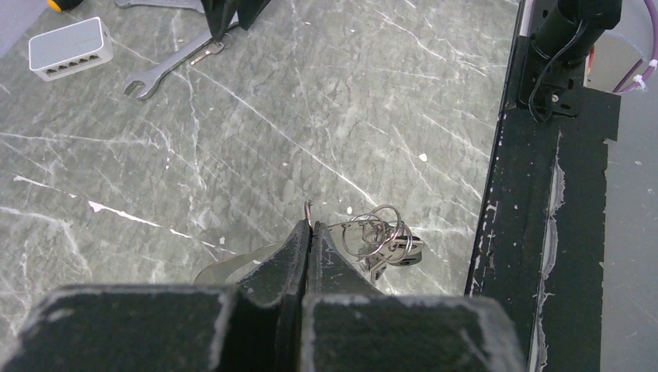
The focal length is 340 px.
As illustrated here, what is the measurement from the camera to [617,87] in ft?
1.31

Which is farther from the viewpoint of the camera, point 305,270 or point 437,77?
point 437,77

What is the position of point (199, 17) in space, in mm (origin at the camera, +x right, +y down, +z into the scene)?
(-193, -258, 501)

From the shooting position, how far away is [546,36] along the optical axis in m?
0.40

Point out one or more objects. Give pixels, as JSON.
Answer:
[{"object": "keyring", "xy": [380, 234]}]

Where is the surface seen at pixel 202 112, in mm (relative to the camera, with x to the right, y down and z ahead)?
(-163, -98, 432)

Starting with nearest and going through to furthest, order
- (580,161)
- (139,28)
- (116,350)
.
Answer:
1. (116,350)
2. (580,161)
3. (139,28)

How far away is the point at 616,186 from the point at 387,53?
0.30 metres

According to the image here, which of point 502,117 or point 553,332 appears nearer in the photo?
point 553,332

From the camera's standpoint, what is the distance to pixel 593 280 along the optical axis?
1.044ft

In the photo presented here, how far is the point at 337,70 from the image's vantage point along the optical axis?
1.456ft

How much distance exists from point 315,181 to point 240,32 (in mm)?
266

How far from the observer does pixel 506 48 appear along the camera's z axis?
17.27 inches

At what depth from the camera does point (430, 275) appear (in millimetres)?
335

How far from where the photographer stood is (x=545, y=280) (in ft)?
1.05

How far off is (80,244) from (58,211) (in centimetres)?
5.5

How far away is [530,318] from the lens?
12.19 inches

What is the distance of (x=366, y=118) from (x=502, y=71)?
18.7cm
